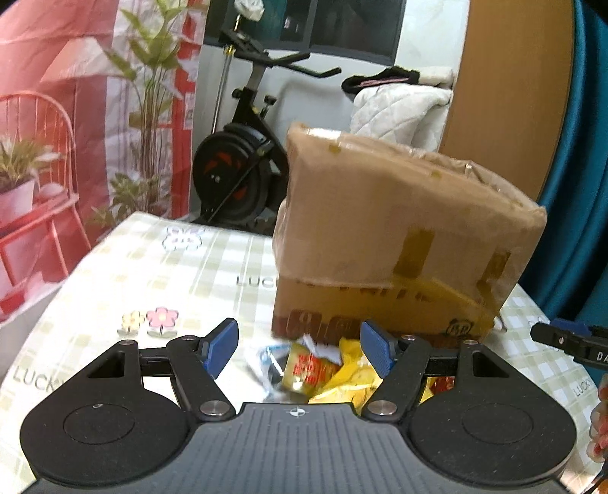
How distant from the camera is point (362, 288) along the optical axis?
0.872ft

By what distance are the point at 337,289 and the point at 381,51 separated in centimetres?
129.4

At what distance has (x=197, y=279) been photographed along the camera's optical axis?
366mm

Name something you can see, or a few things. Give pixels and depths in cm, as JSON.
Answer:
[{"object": "white quilted jacket", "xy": [395, 109], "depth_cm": 72.3}, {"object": "exercise bike", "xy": [243, 151], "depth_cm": 114.6}, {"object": "taped brown cardboard box", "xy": [395, 235], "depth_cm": 23.7}]

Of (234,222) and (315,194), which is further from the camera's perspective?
(234,222)

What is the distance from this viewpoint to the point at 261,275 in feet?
1.317

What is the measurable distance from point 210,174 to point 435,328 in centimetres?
122.9

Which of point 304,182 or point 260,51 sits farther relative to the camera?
point 260,51

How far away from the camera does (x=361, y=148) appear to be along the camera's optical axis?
210 millimetres

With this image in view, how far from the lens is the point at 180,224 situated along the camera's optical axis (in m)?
0.484

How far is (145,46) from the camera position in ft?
1.937

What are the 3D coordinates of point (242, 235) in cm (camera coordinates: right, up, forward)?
(-10.6, 1.9, 48.5)

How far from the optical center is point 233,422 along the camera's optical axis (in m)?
0.052

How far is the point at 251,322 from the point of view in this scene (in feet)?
1.044

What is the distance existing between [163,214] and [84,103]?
21.07 inches

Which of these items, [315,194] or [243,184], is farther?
[243,184]

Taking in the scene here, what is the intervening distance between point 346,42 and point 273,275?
129.0 centimetres

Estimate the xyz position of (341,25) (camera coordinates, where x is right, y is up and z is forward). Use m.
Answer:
(0.188, 1.109, 1.085)
